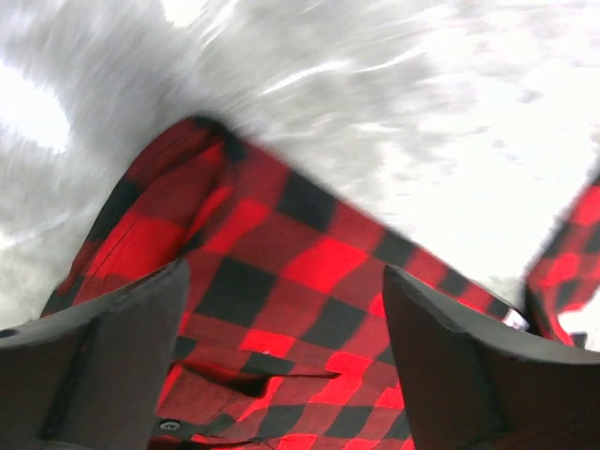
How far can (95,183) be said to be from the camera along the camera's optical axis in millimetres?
161

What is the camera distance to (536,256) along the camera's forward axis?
33.1 cm

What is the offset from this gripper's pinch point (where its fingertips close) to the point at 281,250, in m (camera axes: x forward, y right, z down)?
(0.060, -0.004, -0.004)

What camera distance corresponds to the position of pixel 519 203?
0.286m

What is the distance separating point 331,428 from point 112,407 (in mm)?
268

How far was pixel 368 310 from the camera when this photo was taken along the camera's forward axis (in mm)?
261

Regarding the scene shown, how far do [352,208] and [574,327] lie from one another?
0.403 metres

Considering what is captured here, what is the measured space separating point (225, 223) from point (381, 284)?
0.123m

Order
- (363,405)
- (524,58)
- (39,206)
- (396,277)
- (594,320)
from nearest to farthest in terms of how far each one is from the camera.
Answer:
(396,277) < (39,206) < (524,58) < (363,405) < (594,320)

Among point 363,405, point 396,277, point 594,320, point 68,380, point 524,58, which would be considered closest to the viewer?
point 68,380

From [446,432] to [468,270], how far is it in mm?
239

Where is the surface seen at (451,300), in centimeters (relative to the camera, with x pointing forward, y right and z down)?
(10.4, 4.4, 2.1)

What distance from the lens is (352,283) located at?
243 millimetres

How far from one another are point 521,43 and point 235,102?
0.174m

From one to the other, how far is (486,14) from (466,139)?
2.73 inches

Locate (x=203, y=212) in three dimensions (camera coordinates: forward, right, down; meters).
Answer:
(0.175, -0.045, -0.007)

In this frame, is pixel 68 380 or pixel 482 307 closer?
pixel 68 380

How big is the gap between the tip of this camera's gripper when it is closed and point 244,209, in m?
0.049

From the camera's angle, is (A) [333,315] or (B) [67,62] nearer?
(B) [67,62]

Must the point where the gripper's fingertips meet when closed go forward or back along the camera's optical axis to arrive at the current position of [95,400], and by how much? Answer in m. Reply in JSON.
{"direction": "back", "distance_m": 0.066}

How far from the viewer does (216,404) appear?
0.739 feet

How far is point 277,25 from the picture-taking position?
15.9 cm

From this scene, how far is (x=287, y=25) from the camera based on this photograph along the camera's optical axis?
0.161 m

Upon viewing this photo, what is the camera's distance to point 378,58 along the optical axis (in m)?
0.184

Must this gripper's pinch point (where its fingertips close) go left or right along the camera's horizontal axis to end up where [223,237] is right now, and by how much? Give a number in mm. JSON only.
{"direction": "left", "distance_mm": 33}

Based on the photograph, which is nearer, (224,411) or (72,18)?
(72,18)

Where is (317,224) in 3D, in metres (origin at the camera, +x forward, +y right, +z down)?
(0.209, 0.011, -0.002)
